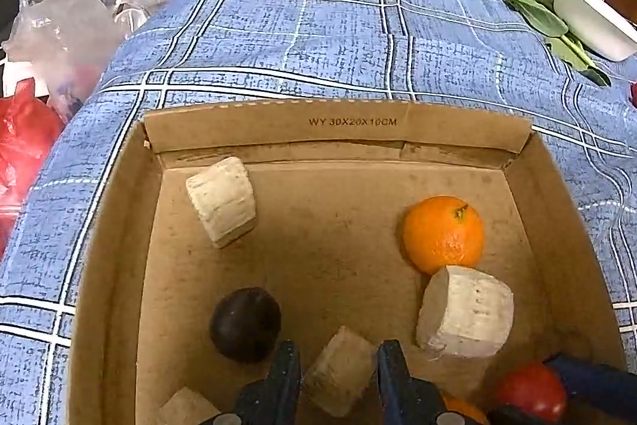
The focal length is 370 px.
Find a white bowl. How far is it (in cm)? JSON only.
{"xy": [599, 22], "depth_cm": 26.4}
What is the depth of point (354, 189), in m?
0.180
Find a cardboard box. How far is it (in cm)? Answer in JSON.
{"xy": [341, 124], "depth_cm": 16.6}
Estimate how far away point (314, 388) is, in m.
0.117
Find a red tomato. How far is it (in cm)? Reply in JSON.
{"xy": [533, 391], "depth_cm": 11.8}
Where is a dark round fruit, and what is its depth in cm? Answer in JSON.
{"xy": [245, 323], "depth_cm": 12.2}
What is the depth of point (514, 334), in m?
0.156
